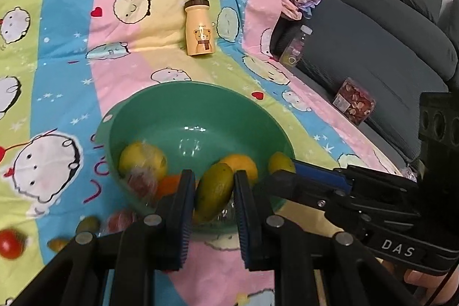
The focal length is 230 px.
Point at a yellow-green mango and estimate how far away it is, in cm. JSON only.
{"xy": [214, 191], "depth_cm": 11.3}
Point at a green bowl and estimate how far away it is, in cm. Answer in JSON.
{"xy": [179, 108], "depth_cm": 31.8}
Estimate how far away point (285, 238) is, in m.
0.07
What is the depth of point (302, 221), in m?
0.27
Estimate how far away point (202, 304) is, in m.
0.16
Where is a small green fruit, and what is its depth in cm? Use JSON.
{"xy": [281, 162], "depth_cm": 15.8}
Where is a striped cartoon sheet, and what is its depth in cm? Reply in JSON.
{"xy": [67, 26], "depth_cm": 38.1}
